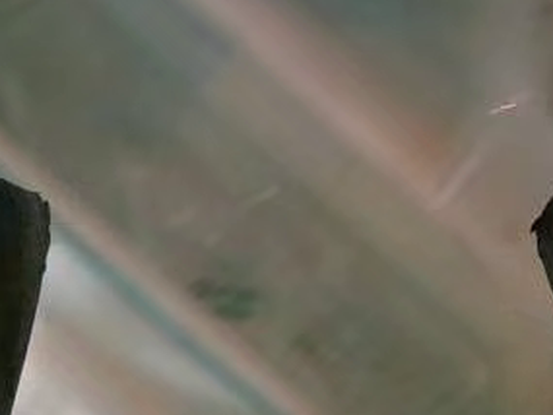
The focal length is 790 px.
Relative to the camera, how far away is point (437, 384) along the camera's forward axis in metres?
0.36

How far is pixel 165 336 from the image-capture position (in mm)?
296

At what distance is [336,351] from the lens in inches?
13.75

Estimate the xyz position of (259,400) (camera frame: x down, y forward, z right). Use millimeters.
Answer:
(72, 298, -7)

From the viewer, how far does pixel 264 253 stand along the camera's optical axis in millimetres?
357

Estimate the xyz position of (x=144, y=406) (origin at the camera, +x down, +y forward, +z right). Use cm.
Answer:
(11.9, 47.4, -7.9)

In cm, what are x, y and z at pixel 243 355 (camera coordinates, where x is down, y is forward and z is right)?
(5.7, 30.5, -1.3)

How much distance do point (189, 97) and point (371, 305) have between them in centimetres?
12.7

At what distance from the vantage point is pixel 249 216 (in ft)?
1.19

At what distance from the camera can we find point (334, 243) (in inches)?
14.62

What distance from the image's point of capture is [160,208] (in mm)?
345

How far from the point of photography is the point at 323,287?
36.2 centimetres

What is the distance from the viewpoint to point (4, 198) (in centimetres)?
8.9

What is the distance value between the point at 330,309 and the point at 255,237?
1.84 inches
